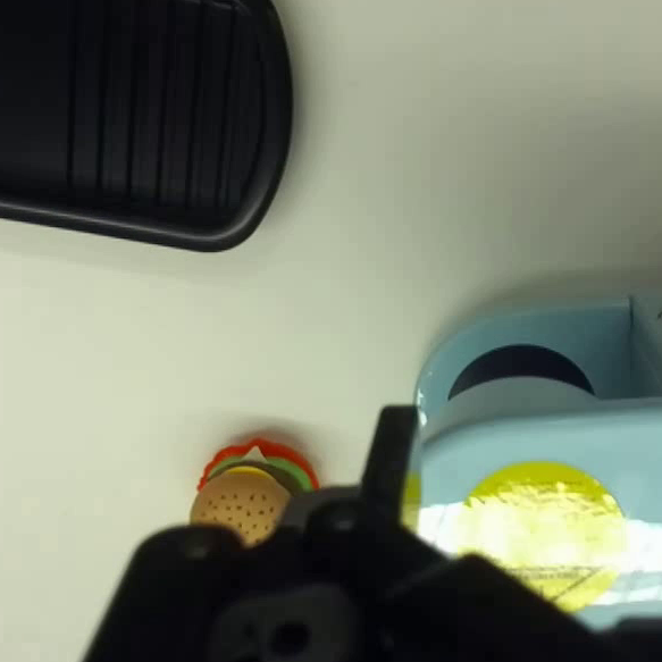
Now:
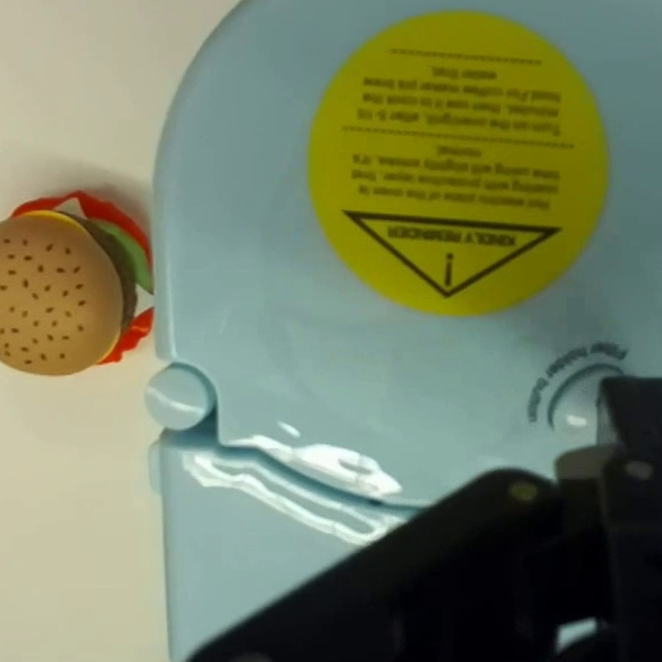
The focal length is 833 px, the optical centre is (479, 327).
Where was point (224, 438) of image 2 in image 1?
out of view
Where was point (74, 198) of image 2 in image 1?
[255, 445]
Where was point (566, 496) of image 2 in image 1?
on the gripper
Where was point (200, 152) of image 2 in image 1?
hidden
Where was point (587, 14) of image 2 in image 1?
[604, 455]
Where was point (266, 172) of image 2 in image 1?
hidden
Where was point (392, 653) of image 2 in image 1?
on the gripper
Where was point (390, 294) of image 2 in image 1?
hidden
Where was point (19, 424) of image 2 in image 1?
hidden
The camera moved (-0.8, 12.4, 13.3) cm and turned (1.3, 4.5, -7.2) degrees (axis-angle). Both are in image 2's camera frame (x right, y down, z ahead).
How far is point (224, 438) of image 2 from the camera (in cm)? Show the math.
In image 1: out of view, so can't triangulate
Estimated depth: about 19.6 cm
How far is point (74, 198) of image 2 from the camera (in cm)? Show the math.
In image 1: (255, 445)
Lens distortion: small
Without the rotation = (255, 445) rotated by (-1.3, -4.5, 7.2) degrees = (168, 433)
Shift in y = 433 - 198 = 235 px
Pixels from centre = 433 - 327 = 106 px
Depth = (focal length * move down - pixels from centre * move ahead) / shift = (833 * 12.4 - 106 * 13.3) / 235 = (10329.2 - 1409.8) / 235 = 8919.4 / 235 = 38.0 cm
